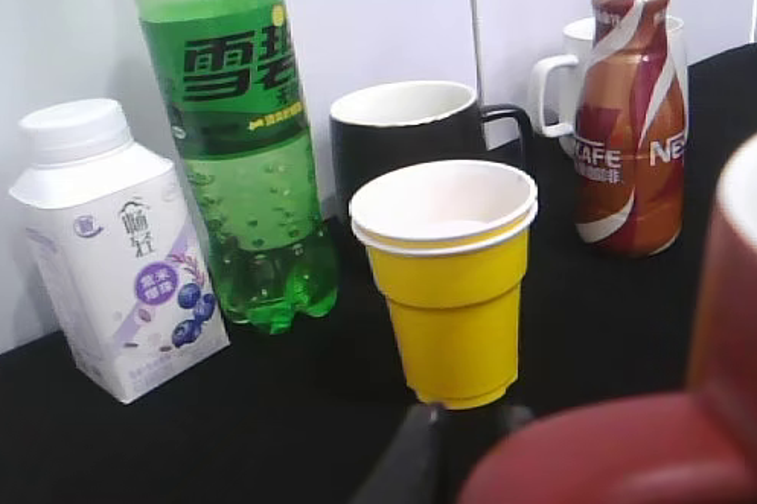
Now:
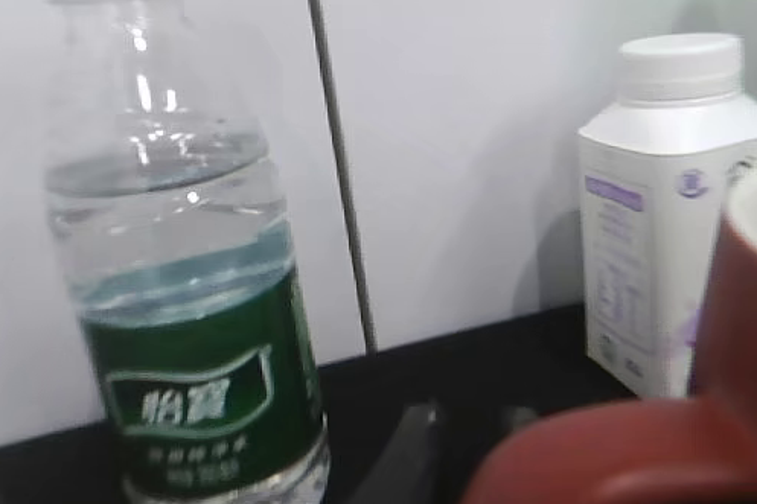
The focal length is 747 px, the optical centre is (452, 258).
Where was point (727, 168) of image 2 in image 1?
[118, 209]
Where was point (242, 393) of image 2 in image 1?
out of view
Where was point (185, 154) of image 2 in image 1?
out of view
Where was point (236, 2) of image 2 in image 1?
out of view
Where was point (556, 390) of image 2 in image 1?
[37, 405]
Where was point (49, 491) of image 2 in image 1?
out of view
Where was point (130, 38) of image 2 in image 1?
out of view
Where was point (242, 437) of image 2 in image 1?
out of view
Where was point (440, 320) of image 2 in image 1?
out of view
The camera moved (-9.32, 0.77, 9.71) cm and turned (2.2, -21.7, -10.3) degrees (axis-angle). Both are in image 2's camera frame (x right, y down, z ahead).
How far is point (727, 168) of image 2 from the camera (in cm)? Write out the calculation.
In image 1: (118, 209)
Lens distortion: small
Corrected for the turn = (118, 209) rotated by (-2.2, 21.7, 10.3) degrees = (430, 211)
Disparity in x = 430 − 727 = -297 px
Pixels from centre = 430 − 452 = -22 px
Depth = (focal length × move right − pixels from centre × move ahead) ÷ disparity = (747 × (-9.32) − (-22) × 9.71) ÷ (-297) = (-6962.04 − (-213.62)) ÷ (-297) = -6748.42 ÷ (-297) = 22.7 cm
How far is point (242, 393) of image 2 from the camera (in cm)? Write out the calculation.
In image 1: out of view, so can't triangulate
Depth by eye ≈ 19.4 cm
